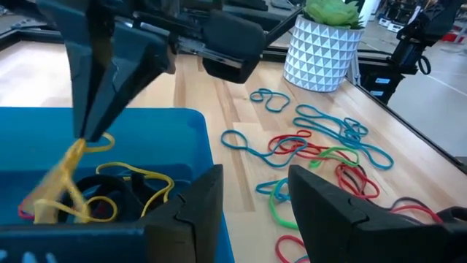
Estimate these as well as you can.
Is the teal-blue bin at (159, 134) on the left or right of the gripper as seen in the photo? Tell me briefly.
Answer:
Going by the photo, left.
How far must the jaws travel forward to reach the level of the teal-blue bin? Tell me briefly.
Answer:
Close to 0.131 metres.
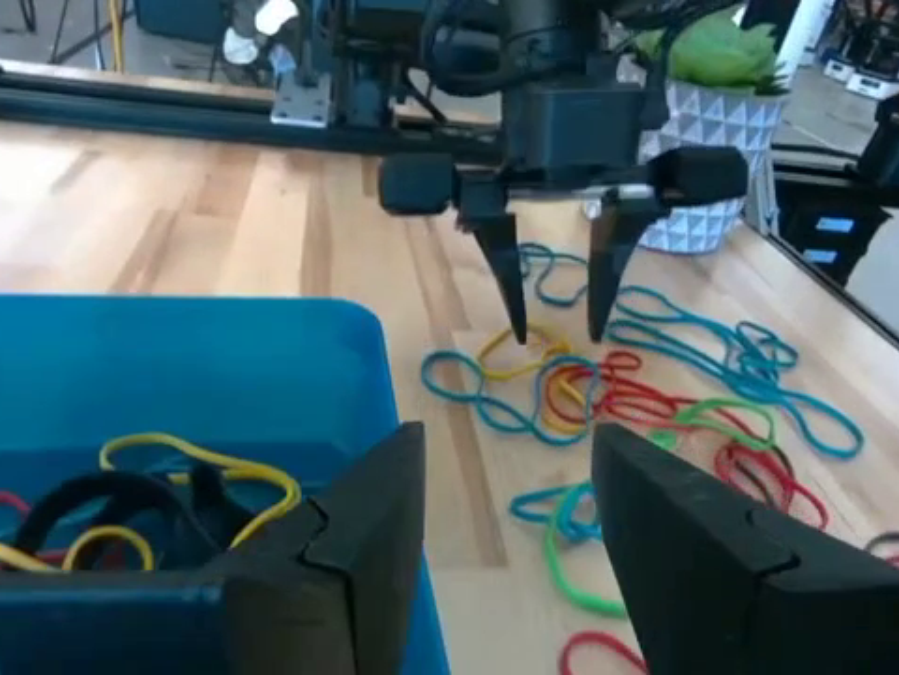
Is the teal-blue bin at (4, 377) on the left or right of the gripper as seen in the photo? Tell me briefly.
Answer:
Going by the photo, left.
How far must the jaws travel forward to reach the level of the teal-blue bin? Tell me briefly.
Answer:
Close to 0.105 metres.
